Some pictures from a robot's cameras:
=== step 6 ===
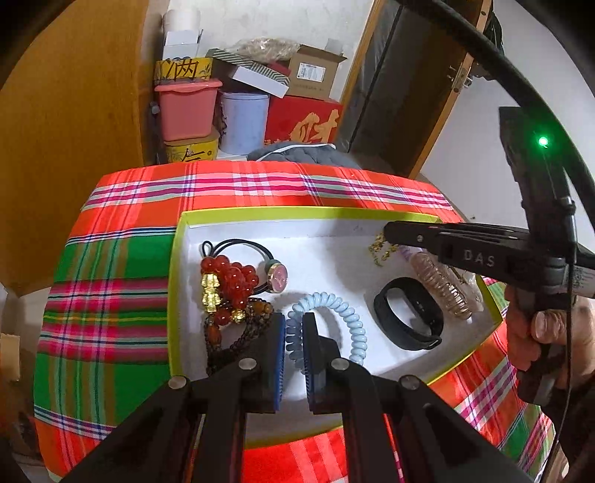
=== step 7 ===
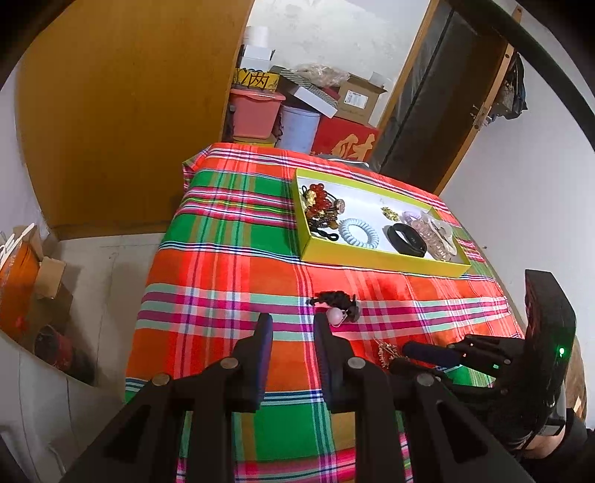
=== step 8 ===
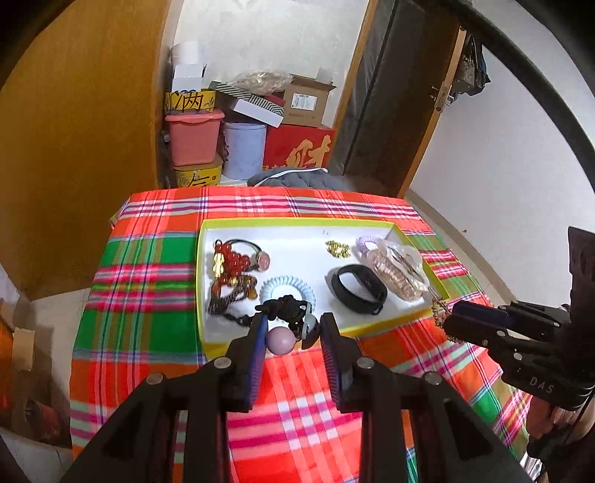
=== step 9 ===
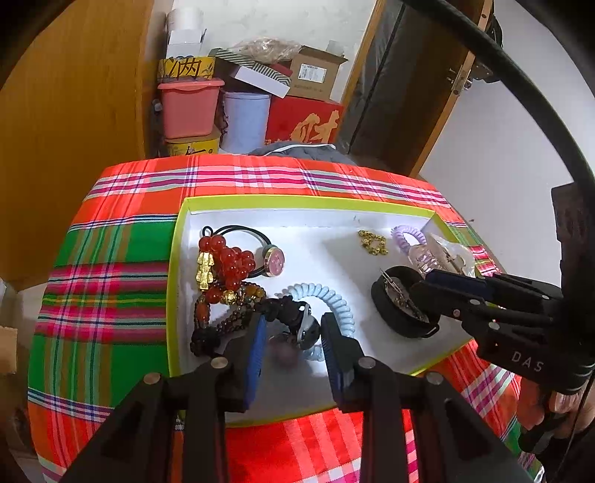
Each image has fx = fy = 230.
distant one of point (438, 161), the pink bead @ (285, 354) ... point (438, 161)
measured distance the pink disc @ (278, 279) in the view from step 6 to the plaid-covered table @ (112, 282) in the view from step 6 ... 13.1cm
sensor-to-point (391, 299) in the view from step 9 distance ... 15.7cm
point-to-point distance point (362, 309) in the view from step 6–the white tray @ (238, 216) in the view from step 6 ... 11.9cm
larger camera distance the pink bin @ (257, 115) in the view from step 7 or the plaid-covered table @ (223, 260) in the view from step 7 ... the pink bin
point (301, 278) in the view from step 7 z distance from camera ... 22.0cm
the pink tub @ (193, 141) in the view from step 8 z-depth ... 69.7cm
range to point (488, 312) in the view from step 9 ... 9.0cm
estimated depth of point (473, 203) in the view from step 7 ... 148.7cm
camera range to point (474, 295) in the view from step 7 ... 29.0cm
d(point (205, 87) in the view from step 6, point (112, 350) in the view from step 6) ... 74.3cm
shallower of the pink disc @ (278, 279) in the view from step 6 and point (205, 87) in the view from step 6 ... the pink disc @ (278, 279) in the view from step 6
